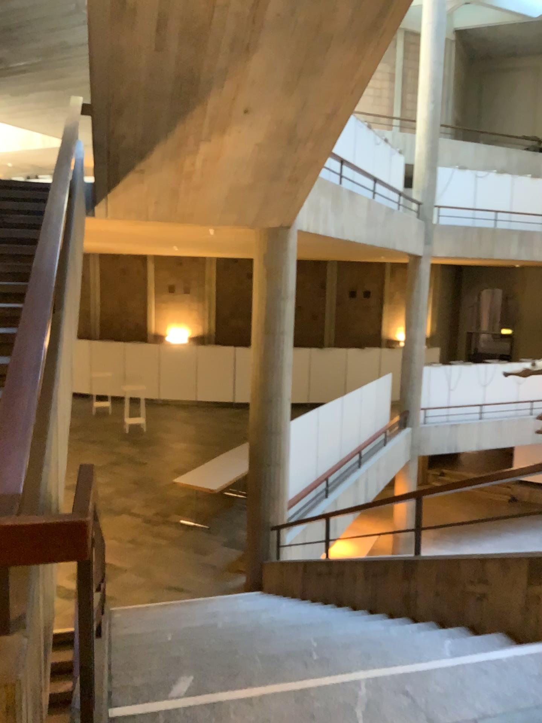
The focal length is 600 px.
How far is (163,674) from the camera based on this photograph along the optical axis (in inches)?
107

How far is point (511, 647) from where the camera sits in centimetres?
273

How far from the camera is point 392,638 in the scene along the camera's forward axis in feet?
10.0

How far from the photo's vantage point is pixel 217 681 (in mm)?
2480

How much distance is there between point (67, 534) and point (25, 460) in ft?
1.24

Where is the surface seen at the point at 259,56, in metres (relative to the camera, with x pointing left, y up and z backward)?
(0.08, 2.34, -4.75)

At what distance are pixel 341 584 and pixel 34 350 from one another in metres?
3.38

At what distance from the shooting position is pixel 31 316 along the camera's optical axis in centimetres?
250

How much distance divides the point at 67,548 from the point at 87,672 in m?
0.49

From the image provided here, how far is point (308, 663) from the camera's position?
2609 millimetres

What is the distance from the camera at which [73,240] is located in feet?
12.7

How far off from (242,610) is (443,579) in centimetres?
162

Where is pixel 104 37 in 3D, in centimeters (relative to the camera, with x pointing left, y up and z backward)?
(123, 235, -447)

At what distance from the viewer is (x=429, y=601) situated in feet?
12.1

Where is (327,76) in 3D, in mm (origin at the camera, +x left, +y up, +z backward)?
(-462, 2224, -4840)

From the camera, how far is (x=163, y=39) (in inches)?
179
